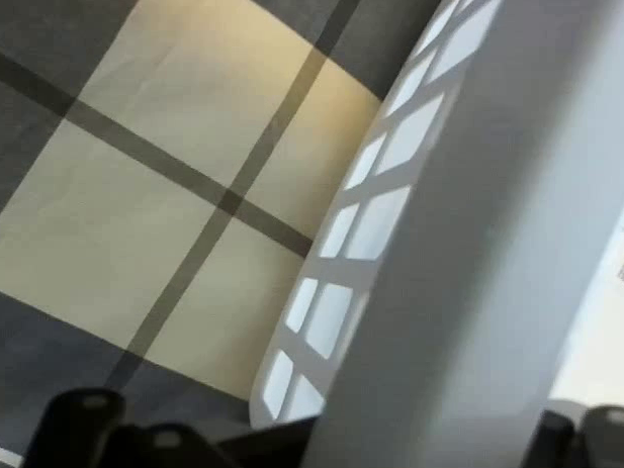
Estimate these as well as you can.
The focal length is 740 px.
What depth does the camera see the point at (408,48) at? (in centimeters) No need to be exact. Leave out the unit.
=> 35
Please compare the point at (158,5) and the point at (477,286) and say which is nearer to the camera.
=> point at (477,286)
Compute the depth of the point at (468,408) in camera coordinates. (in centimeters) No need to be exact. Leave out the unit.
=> 11
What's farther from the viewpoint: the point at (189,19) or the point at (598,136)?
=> point at (189,19)
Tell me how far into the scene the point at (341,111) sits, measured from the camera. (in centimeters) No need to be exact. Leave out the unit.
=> 34
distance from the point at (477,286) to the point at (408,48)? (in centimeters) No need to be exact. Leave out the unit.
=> 26
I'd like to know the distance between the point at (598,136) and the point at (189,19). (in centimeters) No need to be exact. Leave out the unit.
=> 24
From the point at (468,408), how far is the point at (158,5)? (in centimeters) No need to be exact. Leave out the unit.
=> 25
